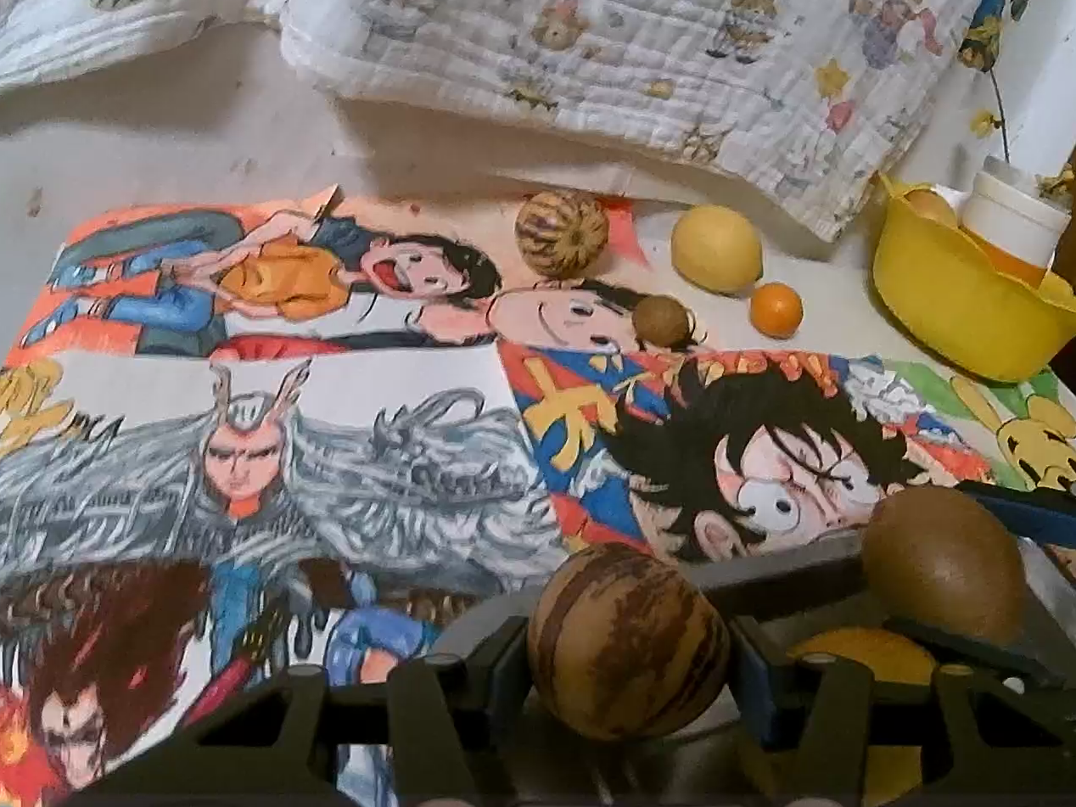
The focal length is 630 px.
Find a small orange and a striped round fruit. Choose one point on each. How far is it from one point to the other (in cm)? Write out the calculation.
Small orange: at (776, 306), depth: about 36.2 cm
Striped round fruit: at (625, 640), depth: about 12.7 cm
Offset in the image plane: about 16.4 cm
Depth offset = 36.2 - 12.7 = 23.5 cm
Straight-line distance = sqrt(offset in the image plane^2 + depth offset^2) = sqrt(16.4^2 + 23.5^2) = 28.7 cm
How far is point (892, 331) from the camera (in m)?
0.46
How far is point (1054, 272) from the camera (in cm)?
47.8
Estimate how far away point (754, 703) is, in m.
0.12
